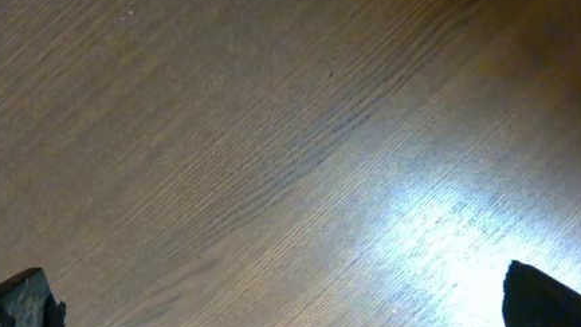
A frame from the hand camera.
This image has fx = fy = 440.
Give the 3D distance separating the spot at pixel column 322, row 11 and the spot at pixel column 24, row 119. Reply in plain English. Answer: approx 223mm
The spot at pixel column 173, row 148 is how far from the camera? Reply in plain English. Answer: Approximately 307mm.
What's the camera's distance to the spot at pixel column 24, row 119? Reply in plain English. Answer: Around 283mm.
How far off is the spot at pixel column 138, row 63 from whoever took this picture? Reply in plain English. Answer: About 293mm from the camera.
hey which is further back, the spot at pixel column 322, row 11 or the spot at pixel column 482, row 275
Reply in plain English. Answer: My answer is the spot at pixel column 482, row 275.
